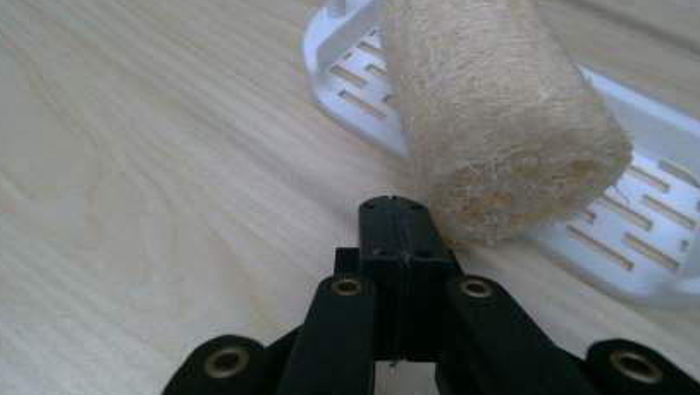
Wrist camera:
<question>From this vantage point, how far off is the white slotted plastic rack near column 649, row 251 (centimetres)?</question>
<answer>11.8</answer>
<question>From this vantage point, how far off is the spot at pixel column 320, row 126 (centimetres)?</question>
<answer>14.4</answer>
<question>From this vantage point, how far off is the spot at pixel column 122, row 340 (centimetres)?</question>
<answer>10.9</answer>
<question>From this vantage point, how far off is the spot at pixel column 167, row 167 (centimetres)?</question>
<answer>13.6</answer>
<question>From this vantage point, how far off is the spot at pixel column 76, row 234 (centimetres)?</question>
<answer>12.5</answer>
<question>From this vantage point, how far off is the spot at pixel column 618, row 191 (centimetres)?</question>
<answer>12.8</answer>
